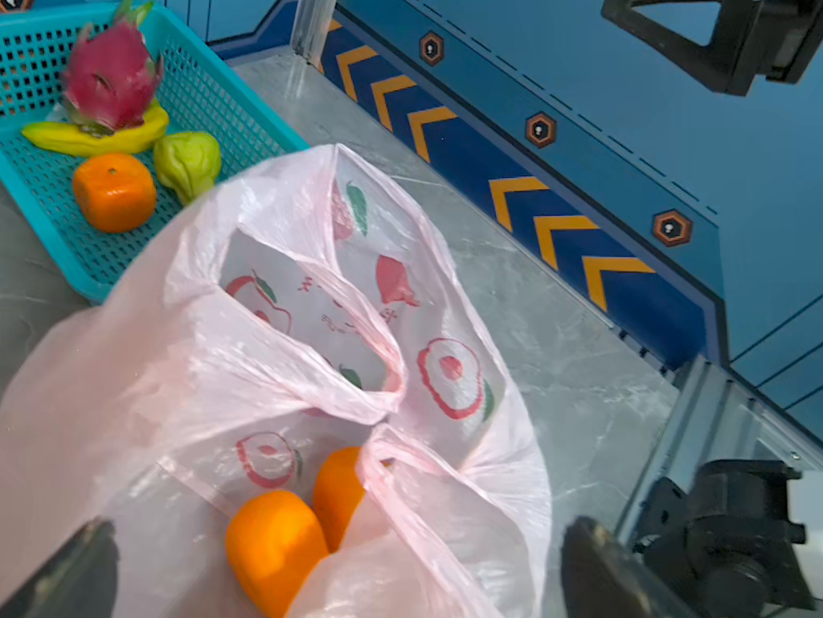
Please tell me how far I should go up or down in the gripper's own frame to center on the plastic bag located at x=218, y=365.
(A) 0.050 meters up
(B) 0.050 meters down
(B) 0.050 meters down
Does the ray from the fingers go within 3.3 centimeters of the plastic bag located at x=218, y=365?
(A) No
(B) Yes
(A) No
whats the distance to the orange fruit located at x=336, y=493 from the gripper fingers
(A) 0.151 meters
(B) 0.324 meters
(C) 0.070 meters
(B) 0.324 meters
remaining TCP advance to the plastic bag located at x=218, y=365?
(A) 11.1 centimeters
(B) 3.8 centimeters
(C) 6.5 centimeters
(A) 11.1 centimeters
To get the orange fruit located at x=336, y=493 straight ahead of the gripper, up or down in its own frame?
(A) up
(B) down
(B) down
